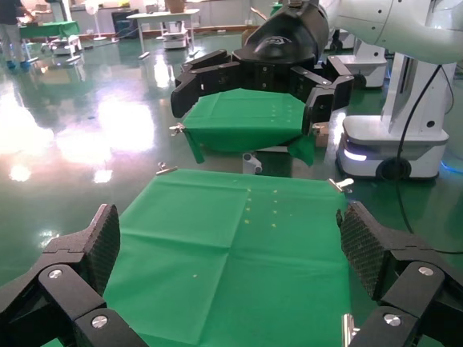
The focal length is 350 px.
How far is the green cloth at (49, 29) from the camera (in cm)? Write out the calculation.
Actual span ≈ 91.5 cm
Edge pixels: (21, 32), (78, 28)
Span in pixels = √((78 − 21)² + (32 − 28)²) = 57 px
Distance from the camera = focal length × actual span / span in pixels = 350 × 91.5 / 57 = 561.8 cm
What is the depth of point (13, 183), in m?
2.506
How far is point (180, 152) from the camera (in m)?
2.888
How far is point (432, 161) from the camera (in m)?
2.121
